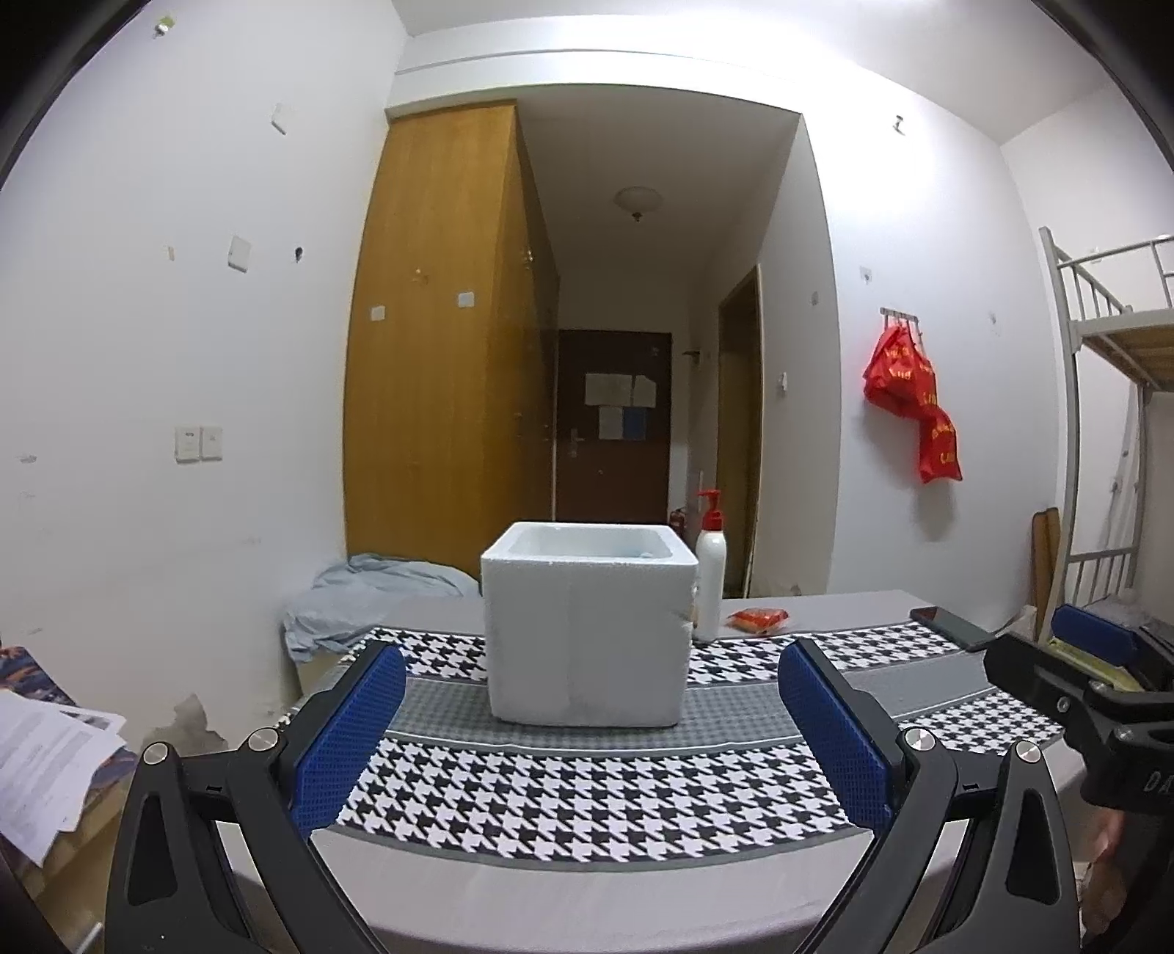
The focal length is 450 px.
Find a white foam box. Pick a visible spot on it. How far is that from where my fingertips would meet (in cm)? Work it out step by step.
Where the fingertips would meet: at (589, 628), depth ≈ 13.1 cm
White foam box: at (588, 607), depth ≈ 36.0 cm
Forward = object depth - fingertip depth = 36.0 - 13.1 = 22.9 cm
Right of the fingertips ≈ -0.1 cm
Down from the fingertips ≈ 4.4 cm
Straight-line distance = sqrt(forward^2 + right^2 + down^2) = sqrt(22.9^2 + (-0.1)^2 + 4.4^2) = 23.3 cm
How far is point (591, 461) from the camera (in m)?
4.053
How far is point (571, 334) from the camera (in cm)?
390.0
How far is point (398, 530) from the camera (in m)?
1.602
